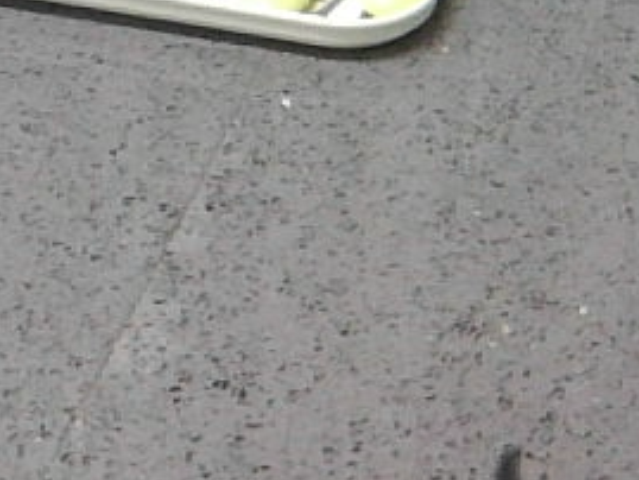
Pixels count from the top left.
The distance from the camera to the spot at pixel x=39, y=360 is 29.2cm.
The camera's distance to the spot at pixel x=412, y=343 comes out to 29.5cm.
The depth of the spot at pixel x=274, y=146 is 35.4cm.
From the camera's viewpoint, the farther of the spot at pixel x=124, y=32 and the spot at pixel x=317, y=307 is the spot at pixel x=124, y=32.
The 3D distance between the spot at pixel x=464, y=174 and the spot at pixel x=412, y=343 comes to 7.1cm.
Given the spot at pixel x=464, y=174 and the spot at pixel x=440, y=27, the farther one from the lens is the spot at pixel x=440, y=27.
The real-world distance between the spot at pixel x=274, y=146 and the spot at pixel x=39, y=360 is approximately 10.0cm.
